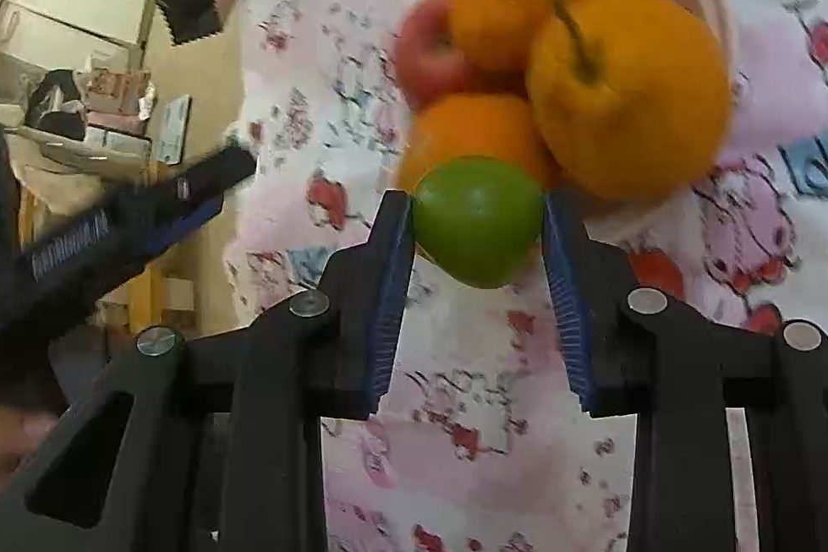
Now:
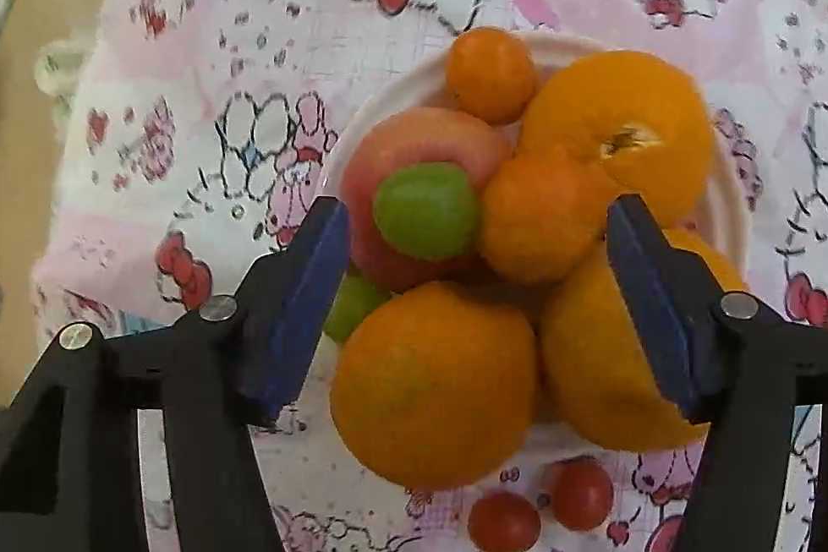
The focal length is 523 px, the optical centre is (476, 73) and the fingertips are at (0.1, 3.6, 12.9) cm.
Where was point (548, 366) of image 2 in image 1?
[541, 131]
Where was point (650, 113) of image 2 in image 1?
out of view
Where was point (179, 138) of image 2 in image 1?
[312, 109]
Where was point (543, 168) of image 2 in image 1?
out of view
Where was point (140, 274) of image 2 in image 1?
[298, 214]
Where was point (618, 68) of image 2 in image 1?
out of view
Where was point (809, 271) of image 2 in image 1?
out of view
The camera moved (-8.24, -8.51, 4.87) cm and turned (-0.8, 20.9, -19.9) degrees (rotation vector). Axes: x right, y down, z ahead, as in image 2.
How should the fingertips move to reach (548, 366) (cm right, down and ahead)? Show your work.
In image 1: (541, 131)
Lens distortion: too large to triangulate
Depth by eye ≈ 15.3 cm
Right of the camera ≈ 2.4 cm
Down from the camera ≈ 9.8 cm
Offset = (right, down, depth) − fingertips = (2.4, 9.8, 15.3) − (0.1, 3.6, 12.9) = (2.3, 6.2, 2.4) cm
Is that point where the fingertips would close? no
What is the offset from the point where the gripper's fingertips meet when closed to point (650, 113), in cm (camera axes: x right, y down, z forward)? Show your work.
In image 1: out of view, so can't triangulate
Depth by eye ≈ 18.3 cm
Right of the camera ≈ 6.4 cm
Down from the camera ≈ 1.5 cm
Offset = (right, down, depth) − fingertips = (6.4, 1.5, 18.3) − (0.1, 3.6, 12.9) = (6.3, -2.1, 5.4) cm
Is that point where the fingertips would close? no
